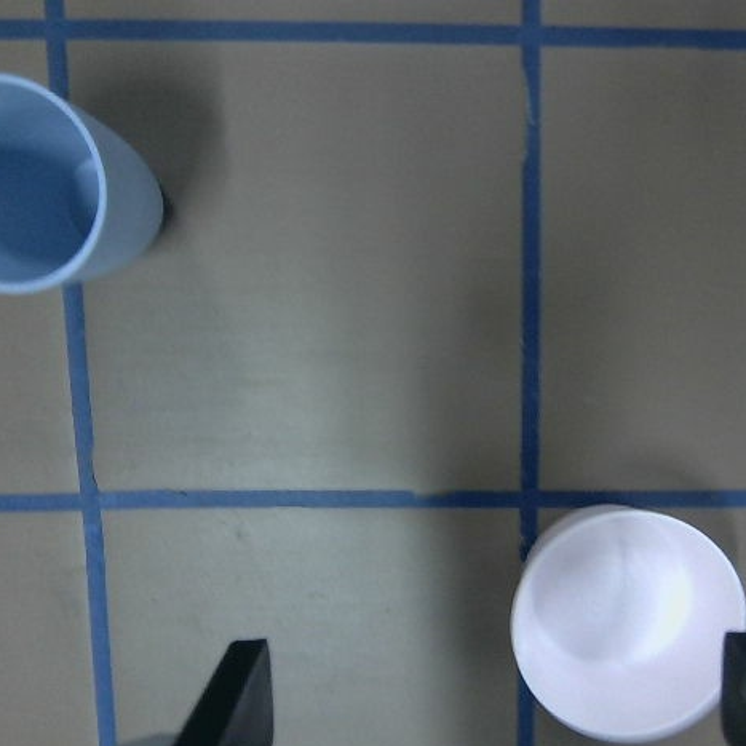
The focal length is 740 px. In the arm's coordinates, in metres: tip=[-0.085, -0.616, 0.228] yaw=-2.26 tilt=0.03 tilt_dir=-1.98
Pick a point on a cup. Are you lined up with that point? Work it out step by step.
Cup: pixel (37, 200)
Going straight down, the gripper lands at: (448, 444)
Gap right in the picture ≈ -0.200 m
Gap up in the picture ≈ 0.131 m
Picture right, in the arm's axes = (cos(yaw), sin(yaw)) = (cos(-2.26), sin(-2.26)) = (-0.636, -0.772)
Picture up, in the arm's axes = (-sin(yaw), cos(yaw)) = (0.772, -0.636)
Move = gap right * picture right + gap up * picture up = -0.200 * (-0.636, -0.772) + 0.131 * (0.772, -0.636) = (0.228, 0.071) m
Target = tip + move = (-0.085, -0.616) + (0.228, 0.071) = (0.143, -0.545) m
Distance to move = sqrt(0.228^2 + 0.071^2) = 0.239 m
Lined up (within 0.02 m)? 0.239 >= 0.02, so no
